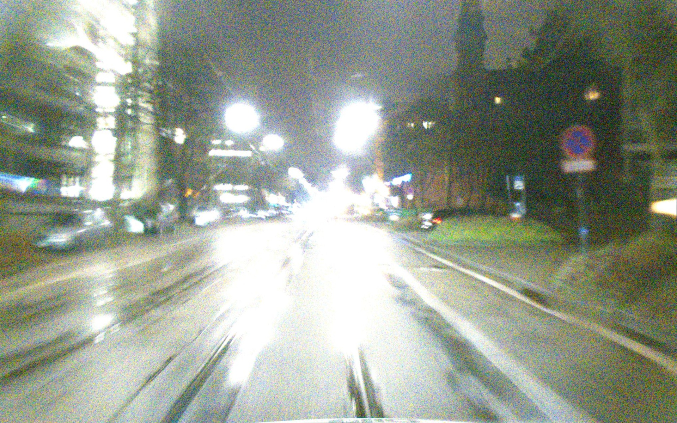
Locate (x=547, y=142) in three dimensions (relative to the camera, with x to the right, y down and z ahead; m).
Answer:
(3.94, -1.20, 11.01)

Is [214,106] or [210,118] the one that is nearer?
[214,106]

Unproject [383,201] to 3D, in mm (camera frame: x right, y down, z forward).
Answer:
(4805, -799, 70001)

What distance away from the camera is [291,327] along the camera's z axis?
7264 mm

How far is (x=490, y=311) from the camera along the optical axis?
8471 millimetres

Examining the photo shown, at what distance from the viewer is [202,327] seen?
7.23 meters

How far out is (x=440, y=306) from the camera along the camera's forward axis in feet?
29.2

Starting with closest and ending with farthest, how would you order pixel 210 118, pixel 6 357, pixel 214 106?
1. pixel 6 357
2. pixel 214 106
3. pixel 210 118

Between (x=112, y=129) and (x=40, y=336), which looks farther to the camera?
(x=112, y=129)

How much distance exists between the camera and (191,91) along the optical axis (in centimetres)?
3382

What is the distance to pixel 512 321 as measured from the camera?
790 centimetres

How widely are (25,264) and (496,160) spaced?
32.2 metres

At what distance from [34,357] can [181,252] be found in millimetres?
12890

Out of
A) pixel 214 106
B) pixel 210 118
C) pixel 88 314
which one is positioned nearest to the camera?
pixel 88 314

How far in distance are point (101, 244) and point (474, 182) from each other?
5480 cm

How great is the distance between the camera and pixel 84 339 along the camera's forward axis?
6.59 meters

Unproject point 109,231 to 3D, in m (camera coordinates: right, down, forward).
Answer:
(-8.95, 0.86, 21.72)

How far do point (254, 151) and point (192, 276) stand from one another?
181 feet

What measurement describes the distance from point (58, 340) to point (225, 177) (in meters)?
50.0

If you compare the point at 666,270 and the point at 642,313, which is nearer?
the point at 642,313

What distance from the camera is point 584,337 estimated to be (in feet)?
22.8

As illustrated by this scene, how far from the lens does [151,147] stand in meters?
26.4

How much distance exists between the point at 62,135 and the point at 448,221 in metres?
16.5
